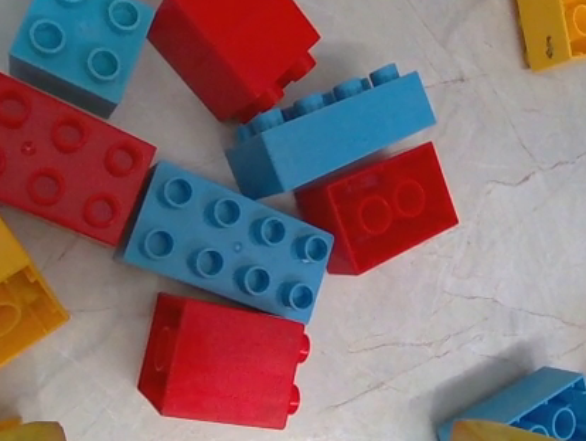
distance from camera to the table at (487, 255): 24.3 cm
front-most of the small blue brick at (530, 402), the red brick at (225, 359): The red brick
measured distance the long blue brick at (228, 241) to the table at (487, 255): 12.7 cm
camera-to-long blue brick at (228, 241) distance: 16.9 cm
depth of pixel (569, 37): 24.8 cm
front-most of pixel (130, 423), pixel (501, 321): Pixel (130, 423)
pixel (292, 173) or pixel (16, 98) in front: Pixel (16, 98)
